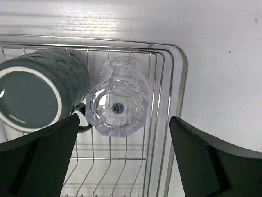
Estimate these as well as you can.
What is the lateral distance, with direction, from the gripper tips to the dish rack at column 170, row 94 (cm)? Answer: Right by 7.4 centimeters
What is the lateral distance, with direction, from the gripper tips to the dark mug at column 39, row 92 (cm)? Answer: Left by 8.3 centimeters
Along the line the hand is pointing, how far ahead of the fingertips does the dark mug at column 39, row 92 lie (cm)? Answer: 2.1 centimeters
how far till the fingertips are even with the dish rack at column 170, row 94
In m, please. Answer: 0.106 meters
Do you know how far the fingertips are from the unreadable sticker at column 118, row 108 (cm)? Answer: 1.9 centimeters
